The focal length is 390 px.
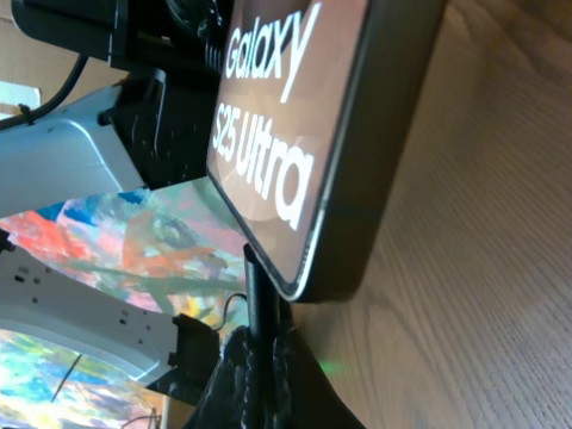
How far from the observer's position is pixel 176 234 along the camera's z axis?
1.056m

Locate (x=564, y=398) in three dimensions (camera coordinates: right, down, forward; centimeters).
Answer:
(13.1, 8.7, 19.4)

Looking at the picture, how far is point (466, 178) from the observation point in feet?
0.910

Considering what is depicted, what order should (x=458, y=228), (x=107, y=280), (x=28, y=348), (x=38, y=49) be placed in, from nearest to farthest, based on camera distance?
(x=458, y=228)
(x=38, y=49)
(x=107, y=280)
(x=28, y=348)

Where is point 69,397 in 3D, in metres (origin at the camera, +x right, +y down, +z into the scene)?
(-0.877, 0.743, 1.494)

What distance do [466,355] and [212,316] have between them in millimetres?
1107

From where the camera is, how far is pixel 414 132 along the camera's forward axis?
13.49 inches

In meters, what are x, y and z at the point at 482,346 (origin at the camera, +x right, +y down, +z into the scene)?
(0.117, 0.079, 0.240)

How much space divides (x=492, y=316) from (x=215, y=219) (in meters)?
0.866

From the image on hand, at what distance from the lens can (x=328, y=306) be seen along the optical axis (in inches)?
16.99

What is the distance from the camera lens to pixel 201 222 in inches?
41.06

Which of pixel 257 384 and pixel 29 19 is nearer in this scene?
pixel 257 384

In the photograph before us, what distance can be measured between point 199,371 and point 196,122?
0.304 m

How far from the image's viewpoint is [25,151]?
0.718 ft

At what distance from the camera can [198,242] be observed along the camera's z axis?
3.553 ft

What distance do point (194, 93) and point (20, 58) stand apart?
28.87 inches

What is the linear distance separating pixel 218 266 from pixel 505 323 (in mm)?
976

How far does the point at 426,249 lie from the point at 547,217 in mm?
95

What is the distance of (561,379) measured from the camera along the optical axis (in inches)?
7.74

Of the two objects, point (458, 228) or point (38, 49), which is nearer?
point (458, 228)

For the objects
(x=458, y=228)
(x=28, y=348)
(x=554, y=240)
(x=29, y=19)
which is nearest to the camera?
(x=29, y=19)

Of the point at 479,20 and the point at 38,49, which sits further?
the point at 38,49

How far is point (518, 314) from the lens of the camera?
0.731 ft
